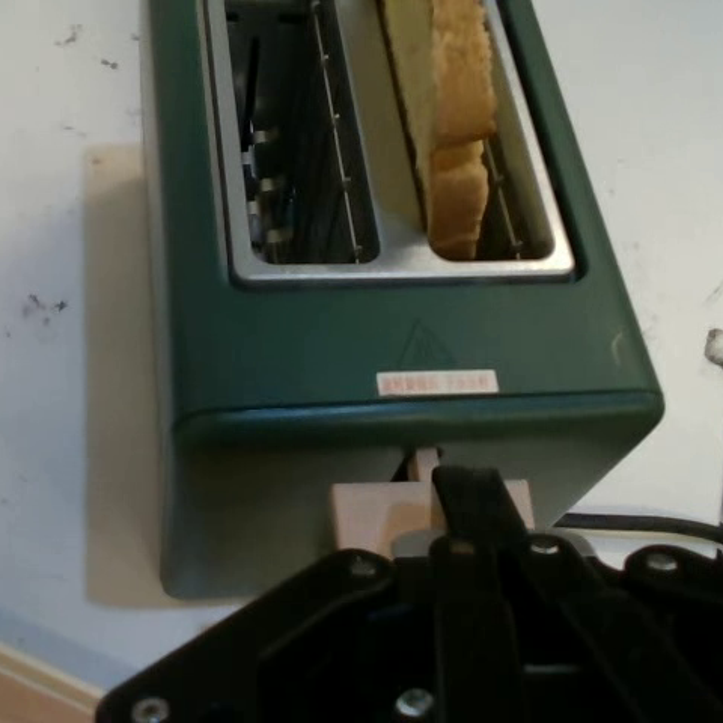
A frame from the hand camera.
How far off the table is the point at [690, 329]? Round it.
~0 centimeters
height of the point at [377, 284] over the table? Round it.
~16 centimeters
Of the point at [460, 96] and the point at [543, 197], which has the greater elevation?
the point at [460, 96]
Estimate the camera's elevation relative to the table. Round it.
~35 centimeters
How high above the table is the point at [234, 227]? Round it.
~16 centimeters
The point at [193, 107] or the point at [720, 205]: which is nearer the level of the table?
the point at [720, 205]
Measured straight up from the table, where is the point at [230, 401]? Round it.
~16 centimeters
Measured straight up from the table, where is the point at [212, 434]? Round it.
~16 centimeters
